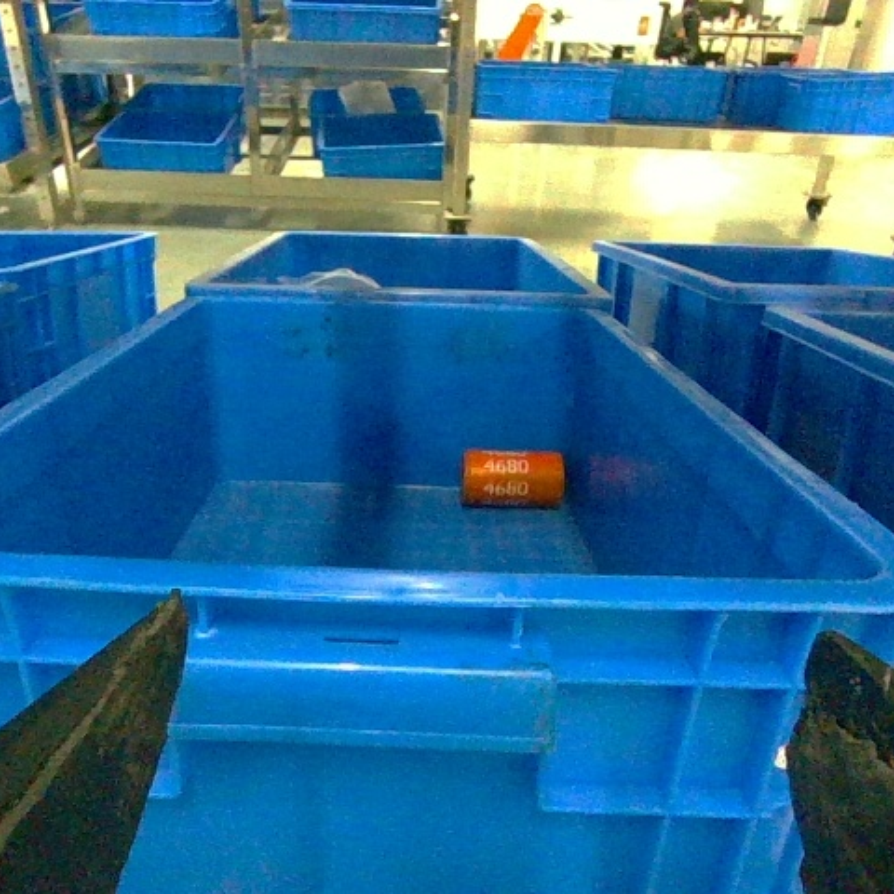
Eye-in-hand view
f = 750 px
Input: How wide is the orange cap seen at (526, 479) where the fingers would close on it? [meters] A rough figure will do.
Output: Probably around 0.04 m.
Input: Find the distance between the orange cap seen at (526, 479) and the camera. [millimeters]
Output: The orange cap seen at (526, 479) sits about 581 mm away.
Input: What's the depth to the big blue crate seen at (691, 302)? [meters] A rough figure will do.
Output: That's 0.69 m.
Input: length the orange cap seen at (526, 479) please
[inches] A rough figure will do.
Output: I make the orange cap seen at (526, 479) about 3 in.
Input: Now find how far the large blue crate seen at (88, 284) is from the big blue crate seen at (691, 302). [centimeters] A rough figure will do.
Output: Roughly 63 cm in a straight line.
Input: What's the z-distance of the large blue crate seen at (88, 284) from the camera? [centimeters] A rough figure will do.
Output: 83 cm.
